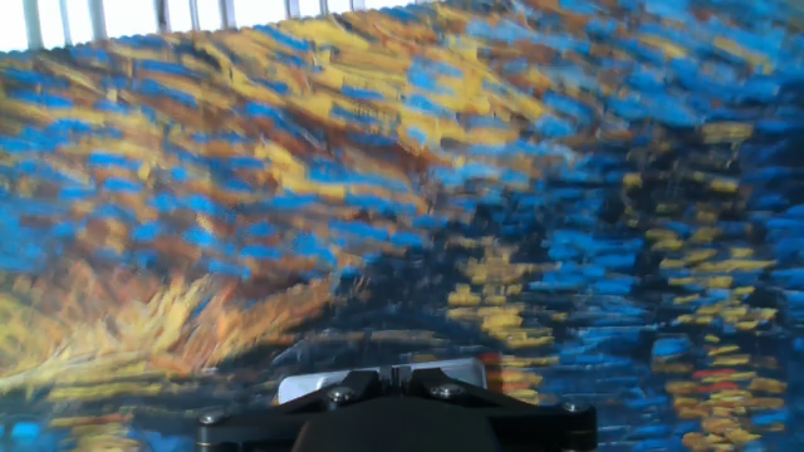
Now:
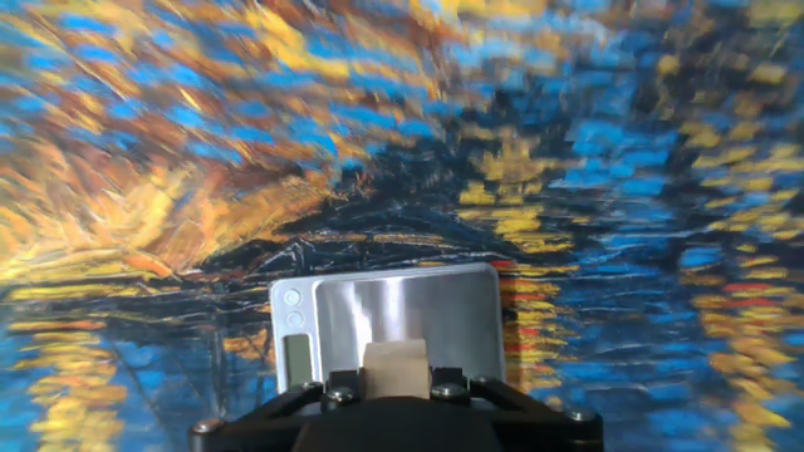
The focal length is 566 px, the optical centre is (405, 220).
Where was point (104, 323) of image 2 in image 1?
[132, 414]
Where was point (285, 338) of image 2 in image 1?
hidden
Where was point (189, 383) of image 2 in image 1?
out of view
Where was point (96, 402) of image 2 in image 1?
out of view
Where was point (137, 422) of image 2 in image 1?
out of view
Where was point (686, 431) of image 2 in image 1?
out of view
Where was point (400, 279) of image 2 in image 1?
hidden
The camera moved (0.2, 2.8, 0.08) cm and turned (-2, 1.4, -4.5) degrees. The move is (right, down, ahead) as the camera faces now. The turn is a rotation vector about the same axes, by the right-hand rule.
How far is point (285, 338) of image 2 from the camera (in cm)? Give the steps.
In image 1: hidden, so can't triangulate
Depth ≈ 32.6 cm
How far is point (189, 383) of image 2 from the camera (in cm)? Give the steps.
In image 1: out of view, so can't triangulate
Depth ≈ 35.2 cm
